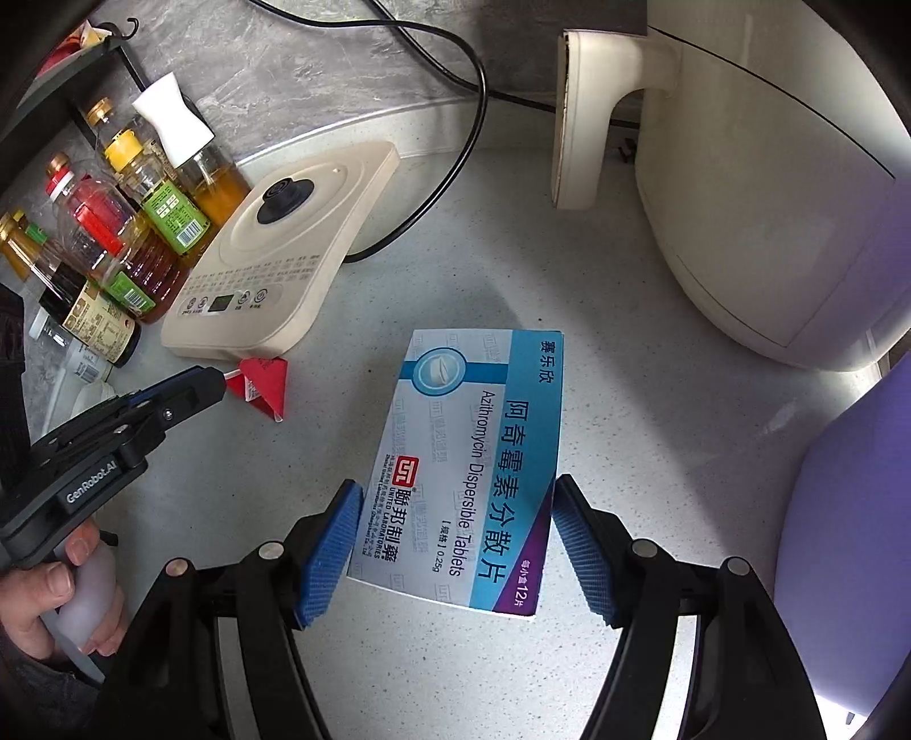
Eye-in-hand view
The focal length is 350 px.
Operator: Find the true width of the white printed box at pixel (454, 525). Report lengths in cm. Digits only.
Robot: 5.9
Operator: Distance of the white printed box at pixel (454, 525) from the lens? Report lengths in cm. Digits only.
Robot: 10.1
